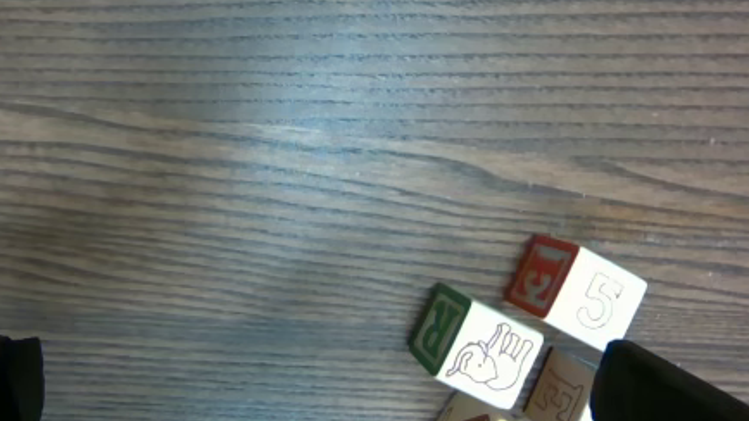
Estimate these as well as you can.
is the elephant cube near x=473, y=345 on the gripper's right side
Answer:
Yes.
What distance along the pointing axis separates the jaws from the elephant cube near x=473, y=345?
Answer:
~7.4 cm.
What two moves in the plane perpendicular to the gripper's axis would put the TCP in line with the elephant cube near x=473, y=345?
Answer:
6.0 cm right; 6.4 cm down.
